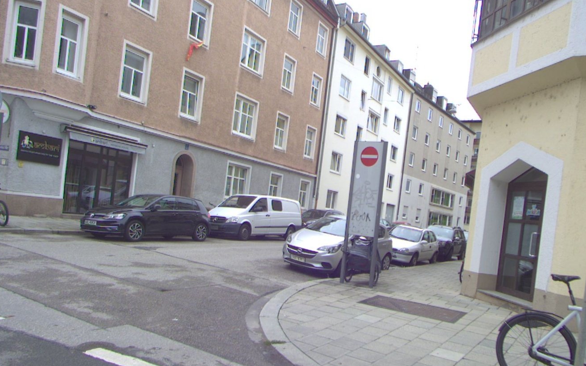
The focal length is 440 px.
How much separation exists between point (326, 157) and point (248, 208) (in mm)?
15052

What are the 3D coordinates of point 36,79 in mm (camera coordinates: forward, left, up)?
(14950, 8205, 3144)

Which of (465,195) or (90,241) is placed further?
(465,195)

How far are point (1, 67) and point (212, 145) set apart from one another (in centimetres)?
902

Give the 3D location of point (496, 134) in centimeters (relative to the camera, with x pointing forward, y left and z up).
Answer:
(869, -409, 94)

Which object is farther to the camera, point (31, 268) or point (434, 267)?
point (434, 267)

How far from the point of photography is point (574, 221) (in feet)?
21.5

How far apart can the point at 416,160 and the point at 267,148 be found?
26030 mm

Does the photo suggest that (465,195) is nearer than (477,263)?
No

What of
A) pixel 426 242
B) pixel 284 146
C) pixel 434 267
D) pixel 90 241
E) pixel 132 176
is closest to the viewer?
pixel 90 241

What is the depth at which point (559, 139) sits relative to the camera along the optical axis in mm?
7021

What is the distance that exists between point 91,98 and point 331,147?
1832 centimetres

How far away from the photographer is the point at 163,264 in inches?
367

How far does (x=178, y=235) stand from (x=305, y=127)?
1627 centimetres

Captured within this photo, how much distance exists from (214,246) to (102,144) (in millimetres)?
6648

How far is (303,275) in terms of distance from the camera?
33.7ft

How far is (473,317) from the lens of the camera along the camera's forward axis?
266 inches

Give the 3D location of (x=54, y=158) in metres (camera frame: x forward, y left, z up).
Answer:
(15.73, 8.16, 0.76)

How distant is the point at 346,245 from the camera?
1076 centimetres

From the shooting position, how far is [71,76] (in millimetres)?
15713

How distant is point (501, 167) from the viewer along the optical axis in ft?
27.5

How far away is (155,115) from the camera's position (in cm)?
1923

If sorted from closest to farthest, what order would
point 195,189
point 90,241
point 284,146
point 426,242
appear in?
point 90,241
point 426,242
point 195,189
point 284,146
